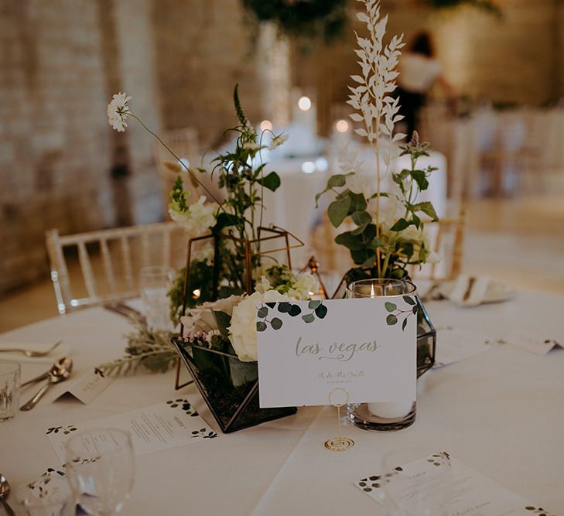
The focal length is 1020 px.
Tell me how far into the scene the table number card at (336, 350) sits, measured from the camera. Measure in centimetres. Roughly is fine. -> I'd estimate 127 cm.
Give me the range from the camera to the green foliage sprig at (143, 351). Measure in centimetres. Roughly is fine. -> 155 cm or so.
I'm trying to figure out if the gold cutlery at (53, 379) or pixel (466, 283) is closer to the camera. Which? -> It looks like the gold cutlery at (53, 379) is nearer.
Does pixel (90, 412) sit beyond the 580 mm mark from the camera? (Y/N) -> Y.
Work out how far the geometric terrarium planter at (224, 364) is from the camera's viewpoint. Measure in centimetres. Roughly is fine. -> The depth is 135 cm.
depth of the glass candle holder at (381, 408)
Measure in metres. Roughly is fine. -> I'd say 1.34 m.
